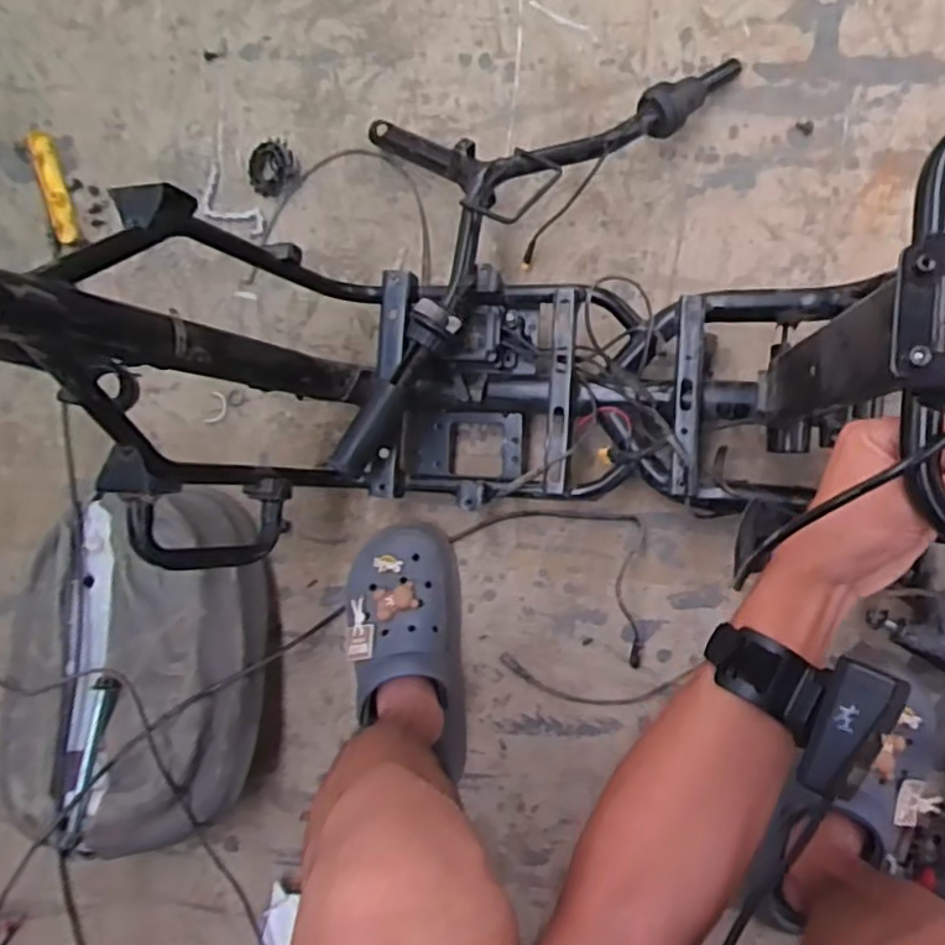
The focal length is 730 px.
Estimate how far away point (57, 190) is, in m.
0.800
